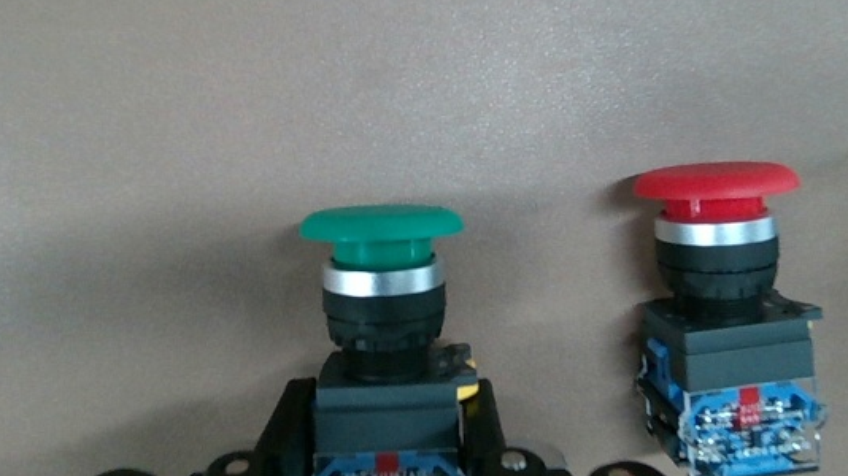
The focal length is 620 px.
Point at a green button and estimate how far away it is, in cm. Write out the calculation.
Location: (373, 237)
Opposite edges: (304, 238), (435, 238)
Span in pixels = 435 - 304 = 131 px
True span ≈ 3.1 cm
Depth = focal length × true span / span in pixels = 620 × 3.1 / 131 = 14.7 cm
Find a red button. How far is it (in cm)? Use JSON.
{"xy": [709, 192], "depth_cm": 14.3}
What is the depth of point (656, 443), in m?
0.17
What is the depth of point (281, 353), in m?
0.17
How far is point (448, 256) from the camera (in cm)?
17.1
